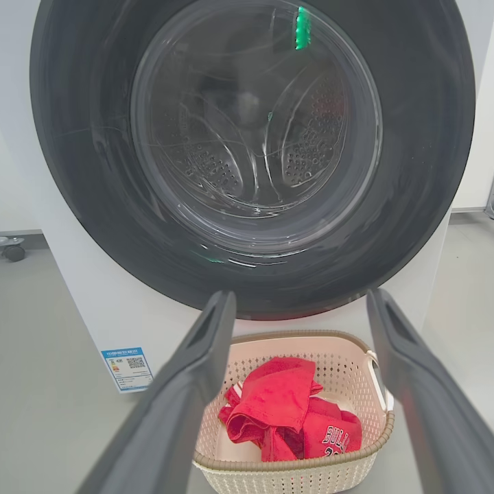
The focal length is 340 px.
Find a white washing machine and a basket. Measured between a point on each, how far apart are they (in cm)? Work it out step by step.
White washing machine: pixel (236, 131), depth ≈ 45.0 cm
Basket: pixel (318, 475), depth ≈ 37.5 cm
Offset in the image plane ≈ 42.7 cm
Depth offset = 45.0 − 37.5 = 7.5 cm
Total distance = √(offset in the image plane² + depth offset²) = √(42.7² + 7.5²) = 43.4 cm
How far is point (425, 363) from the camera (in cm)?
7.4
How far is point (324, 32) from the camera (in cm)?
36.5
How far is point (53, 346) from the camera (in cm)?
73.0
